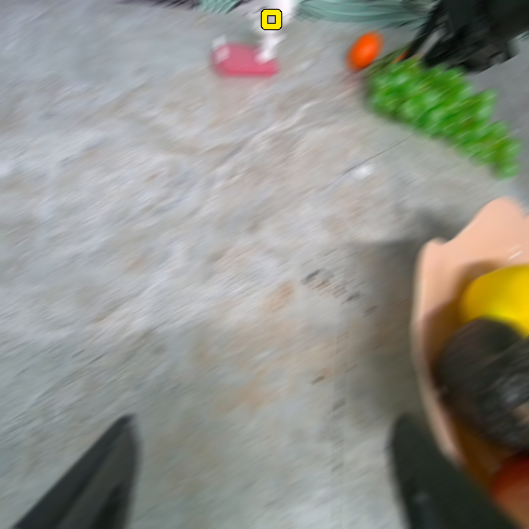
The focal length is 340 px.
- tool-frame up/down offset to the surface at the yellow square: 0.115 meters up.
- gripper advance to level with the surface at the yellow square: 0.378 meters.
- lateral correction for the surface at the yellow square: 0.014 meters right.
